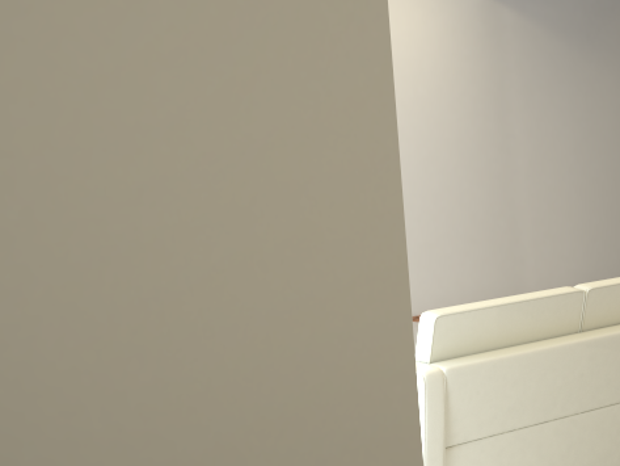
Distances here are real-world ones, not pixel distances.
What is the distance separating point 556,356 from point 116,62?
10.1ft

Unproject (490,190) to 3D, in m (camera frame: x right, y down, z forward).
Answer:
(1.56, -0.37, 10.15)

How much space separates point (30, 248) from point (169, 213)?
0.24m

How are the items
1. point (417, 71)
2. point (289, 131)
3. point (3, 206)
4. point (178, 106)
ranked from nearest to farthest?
point (3, 206) → point (178, 106) → point (289, 131) → point (417, 71)

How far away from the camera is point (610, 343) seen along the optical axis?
15.4 feet

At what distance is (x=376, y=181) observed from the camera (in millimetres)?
2091

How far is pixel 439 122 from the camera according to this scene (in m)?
9.81

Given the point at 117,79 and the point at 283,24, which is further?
the point at 283,24

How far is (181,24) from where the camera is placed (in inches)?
73.1

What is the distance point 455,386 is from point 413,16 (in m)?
5.89

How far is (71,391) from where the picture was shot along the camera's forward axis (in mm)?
1769

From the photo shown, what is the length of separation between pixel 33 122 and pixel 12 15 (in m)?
0.16

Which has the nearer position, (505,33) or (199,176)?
(199,176)

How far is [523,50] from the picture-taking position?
34.0 feet

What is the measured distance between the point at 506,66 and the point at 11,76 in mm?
8898

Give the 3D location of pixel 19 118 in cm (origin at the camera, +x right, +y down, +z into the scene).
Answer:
(-43, -17, 171)

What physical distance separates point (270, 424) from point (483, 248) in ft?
27.2

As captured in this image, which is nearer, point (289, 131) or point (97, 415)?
point (97, 415)

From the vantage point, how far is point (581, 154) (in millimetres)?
10772

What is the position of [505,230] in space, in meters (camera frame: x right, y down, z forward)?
(1.69, -0.03, 10.25)

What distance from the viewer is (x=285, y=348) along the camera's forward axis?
199 centimetres

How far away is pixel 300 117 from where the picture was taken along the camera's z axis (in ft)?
6.54

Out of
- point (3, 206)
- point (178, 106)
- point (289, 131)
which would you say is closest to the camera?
point (3, 206)
